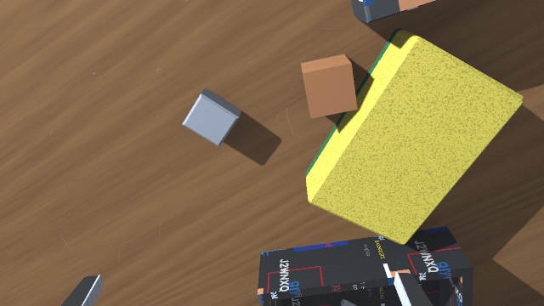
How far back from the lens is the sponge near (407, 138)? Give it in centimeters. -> about 21.2 cm
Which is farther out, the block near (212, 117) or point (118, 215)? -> point (118, 215)
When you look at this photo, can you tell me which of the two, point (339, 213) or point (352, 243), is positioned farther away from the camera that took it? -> point (352, 243)
